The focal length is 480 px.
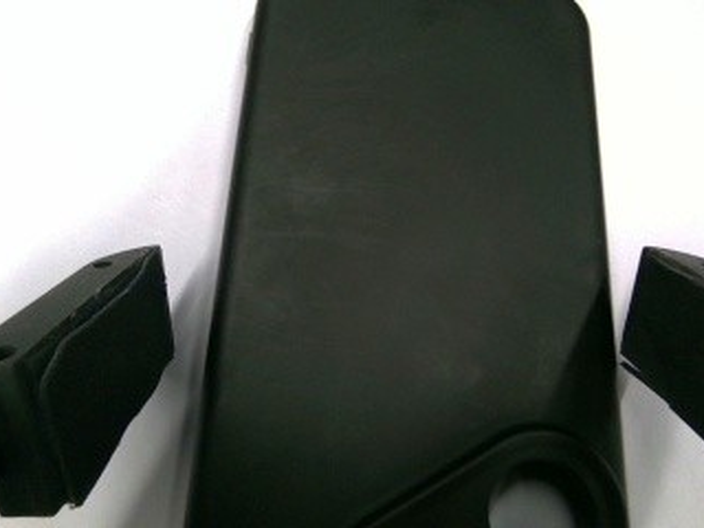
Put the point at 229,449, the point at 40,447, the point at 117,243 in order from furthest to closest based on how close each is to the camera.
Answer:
the point at 117,243
the point at 229,449
the point at 40,447

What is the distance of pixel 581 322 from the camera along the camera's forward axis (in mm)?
91

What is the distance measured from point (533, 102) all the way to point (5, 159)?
117mm

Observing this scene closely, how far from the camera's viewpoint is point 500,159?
0.324 feet

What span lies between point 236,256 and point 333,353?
0.086 ft

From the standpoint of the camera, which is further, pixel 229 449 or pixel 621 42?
pixel 621 42

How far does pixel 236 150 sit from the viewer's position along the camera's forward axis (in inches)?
3.92

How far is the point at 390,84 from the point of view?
0.10m

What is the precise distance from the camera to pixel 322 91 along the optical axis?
0.334 ft

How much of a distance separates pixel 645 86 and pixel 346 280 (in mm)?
92

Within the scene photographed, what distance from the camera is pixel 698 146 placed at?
112 millimetres

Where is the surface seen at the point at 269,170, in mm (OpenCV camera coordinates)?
(-17, -19, 97)

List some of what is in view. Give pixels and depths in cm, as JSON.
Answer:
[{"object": "case", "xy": [408, 221], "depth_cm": 9.5}]

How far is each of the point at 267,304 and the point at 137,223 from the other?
1.46 inches

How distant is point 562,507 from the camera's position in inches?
3.30

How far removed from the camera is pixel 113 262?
0.253 ft

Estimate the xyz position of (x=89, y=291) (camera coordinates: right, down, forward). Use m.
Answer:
(-0.037, 0.004, 0.068)

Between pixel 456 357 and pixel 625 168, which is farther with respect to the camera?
pixel 625 168
